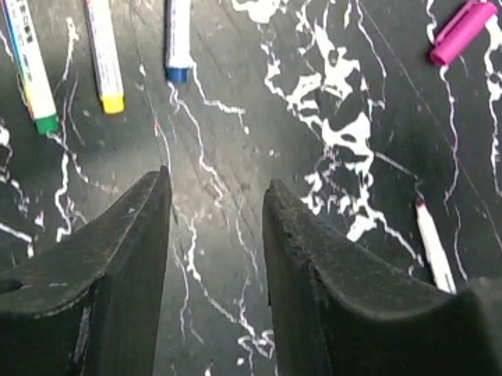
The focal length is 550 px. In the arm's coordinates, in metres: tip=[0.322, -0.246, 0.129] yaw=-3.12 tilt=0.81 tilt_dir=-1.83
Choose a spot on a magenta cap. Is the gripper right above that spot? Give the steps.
Magenta cap: pixel (476, 13)
Spot straight below the gripper: (150, 131)
Error right in the image ≈ 0.170 m
Error up in the image ≈ 0.057 m
Image right, in the arm's axes = (cos(yaw), sin(yaw)) = (cos(-3.12), sin(-3.12)) = (-1.000, -0.022)
Image up, in the arm's axes = (-sin(yaw), cos(yaw)) = (0.022, -1.000)
Move = error right × image right + error up × image up = 0.170 × (-1.000, -0.022) + 0.057 × (0.022, -1.000) = (-0.169, -0.061) m
Target = tip + move = (0.322, -0.246) + (-0.169, -0.061) = (0.153, -0.307) m
Length of the move = √((-0.169)² + (-0.061)²) = 0.180 m
Lined up (within 0.02 m)? 0.180 ≥ 0.02, so no
